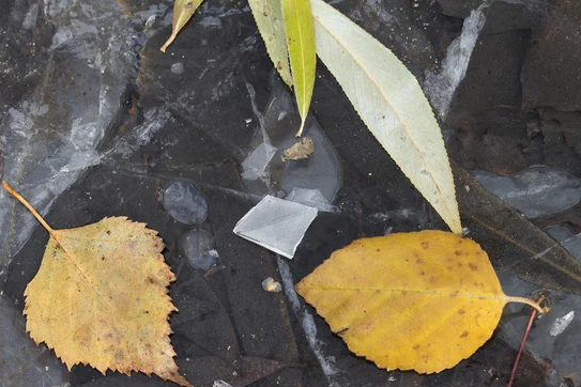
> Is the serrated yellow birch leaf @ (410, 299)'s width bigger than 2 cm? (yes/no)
yes
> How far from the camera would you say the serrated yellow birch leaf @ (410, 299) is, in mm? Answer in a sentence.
The serrated yellow birch leaf @ (410, 299) sits 234 mm from the camera.
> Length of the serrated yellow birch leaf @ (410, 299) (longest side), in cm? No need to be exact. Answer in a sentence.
Physically, the serrated yellow birch leaf @ (410, 299) is about 6 cm in length.
